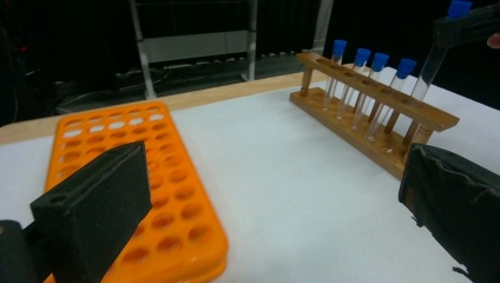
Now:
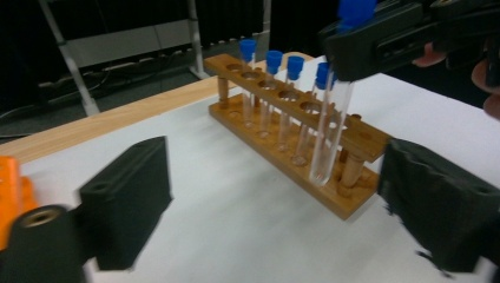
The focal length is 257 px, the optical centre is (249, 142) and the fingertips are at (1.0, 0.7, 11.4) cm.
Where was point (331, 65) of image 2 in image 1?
[437, 39]
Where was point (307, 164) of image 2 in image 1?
[375, 141]
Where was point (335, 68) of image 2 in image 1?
[439, 40]
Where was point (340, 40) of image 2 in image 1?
[446, 24]
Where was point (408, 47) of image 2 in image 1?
[482, 30]
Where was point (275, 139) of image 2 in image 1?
[348, 122]
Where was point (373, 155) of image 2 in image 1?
[441, 126]
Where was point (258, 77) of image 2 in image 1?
[343, 70]
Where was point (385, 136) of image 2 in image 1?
[451, 116]
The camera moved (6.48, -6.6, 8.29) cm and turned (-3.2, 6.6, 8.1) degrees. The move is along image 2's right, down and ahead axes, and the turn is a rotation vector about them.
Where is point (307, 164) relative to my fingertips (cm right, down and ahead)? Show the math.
Match in image 1: (375, 141)
Lens distortion: small
Corrected for the turn = (375, 141) rotated by (3.2, -6.6, -8.1) degrees = (338, 112)
Parallax in y = 112 - 164 = -52 px
Pixels from centre = 112 - 142 = -30 px
Depth = (focal length * move down - pixels from centre * move ahead) / parallax = (257 * (-6.6) - (-30) * 8.29) / (-52) = (-1696.2 - (-248.7)) / (-52) = -1447.5 / (-52) = 27.8 cm
Right of the camera = (x - centre x) * depth / focal length = (307 - 249) * 27.8 / 257 = 6.3 cm
Down from the camera = (y - centre y) * depth / focal length = (164 - 142) * 27.8 / 257 = 2.4 cm
From the fingertips = (right, down, depth) - fingertips = (6.3, 2.4, 27.8) - (1.0, 0.7, 11.4) = (5.3, 1.7, 16.4) cm
Between the fingers? no
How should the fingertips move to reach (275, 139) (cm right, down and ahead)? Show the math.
Match in image 1: (348, 122)
Lens distortion: small
Corrected for the turn = (348, 122) rotated by (3.2, -6.6, -8.1) degrees = (311, 97)
Parallax in y = 97 - 139 = -42 px
Pixels from centre = 97 - 142 = -45 px
Depth = (focal length * move down - pixels from centre * move ahead) / parallax = (257 * (-6.6) - (-45) * 8.29) / (-42) = (-1696.2 - (-373.05)) / (-42) = -1323.15 / (-42) = 31.5 cm
Right of the camera = (x - centre x) * depth / focal length = (275 - 249) * 31.5 / 257 = 3.2 cm
Down from the camera = (y - centre y) * depth / focal length = (139 - 142) * 31.5 / 257 = -0.4 cm
From the fingertips = (right, down, depth) - fingertips = (3.2, -0.4, 31.5) - (1.0, 0.7, 11.4) = (2.2, -1.1, 20.1) cm
Between the fingers? no
